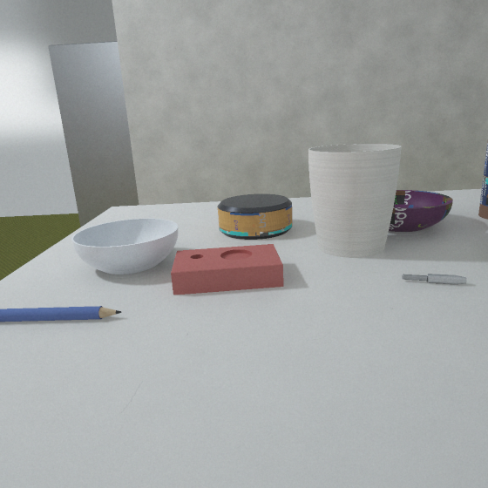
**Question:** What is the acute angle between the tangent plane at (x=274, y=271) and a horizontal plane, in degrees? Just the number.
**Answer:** 90

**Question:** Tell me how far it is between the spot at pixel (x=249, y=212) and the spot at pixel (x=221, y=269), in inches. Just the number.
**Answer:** 5

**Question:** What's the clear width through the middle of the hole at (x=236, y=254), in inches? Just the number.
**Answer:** 1

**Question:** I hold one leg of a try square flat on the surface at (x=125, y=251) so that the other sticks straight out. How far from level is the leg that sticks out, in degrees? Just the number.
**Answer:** 7

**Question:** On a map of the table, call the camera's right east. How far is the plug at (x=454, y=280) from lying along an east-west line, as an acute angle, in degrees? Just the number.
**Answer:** 17

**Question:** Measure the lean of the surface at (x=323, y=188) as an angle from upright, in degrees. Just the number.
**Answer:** 5

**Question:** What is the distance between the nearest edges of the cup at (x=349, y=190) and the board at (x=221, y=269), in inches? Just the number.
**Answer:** 2

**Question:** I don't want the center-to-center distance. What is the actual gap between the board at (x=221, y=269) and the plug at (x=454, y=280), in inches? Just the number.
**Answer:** 4

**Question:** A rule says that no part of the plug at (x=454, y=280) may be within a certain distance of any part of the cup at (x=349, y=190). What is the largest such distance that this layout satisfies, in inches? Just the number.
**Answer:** 2

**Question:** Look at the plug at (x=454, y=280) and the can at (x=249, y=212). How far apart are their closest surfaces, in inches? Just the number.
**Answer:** 6

